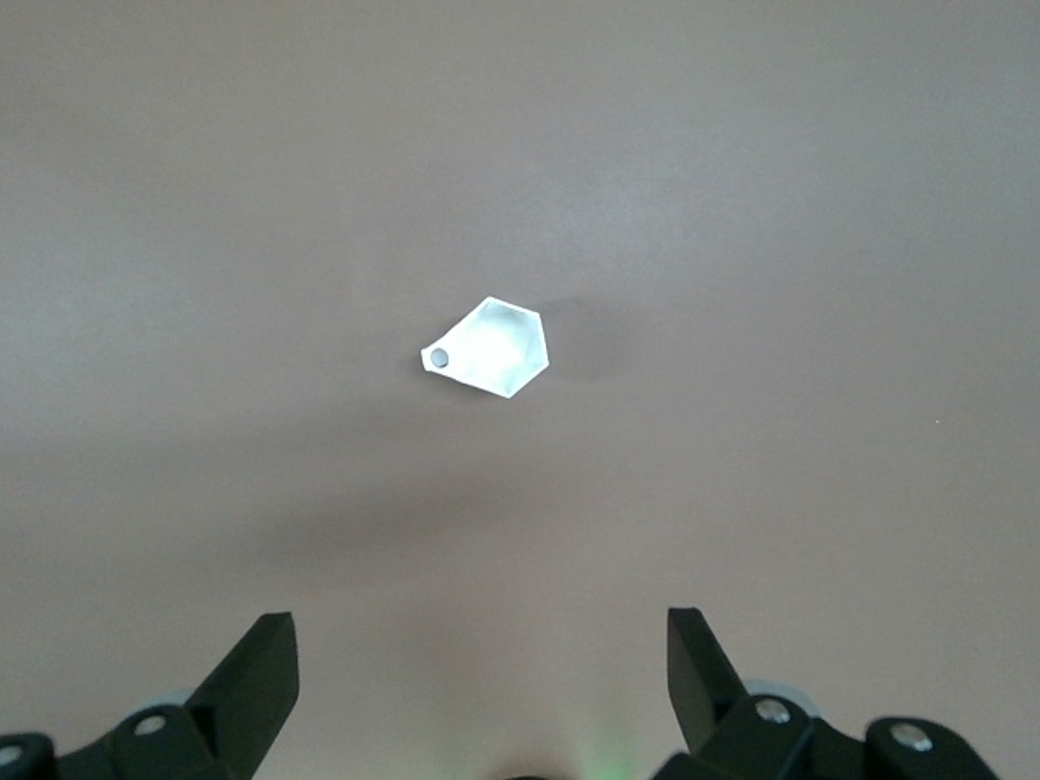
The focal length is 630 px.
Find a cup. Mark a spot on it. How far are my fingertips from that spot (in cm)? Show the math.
Where the fingertips would meet: at (482, 621), depth ≈ 16.4 cm
Cup: at (491, 348), depth ≈ 61.6 cm
Forward = object depth - fingertip depth = 61.6 - 16.4 = 45.2 cm
Right of the fingertips ≈ -2.1 cm
Down from the fingertips ≈ -10.3 cm
Total distance = √(forward² + right² + down²) = √(45.2² + (-2.1)² + (-10.3)²) = 46.4 cm
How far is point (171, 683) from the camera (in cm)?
69.9
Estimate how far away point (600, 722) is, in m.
0.698
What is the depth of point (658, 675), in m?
0.686
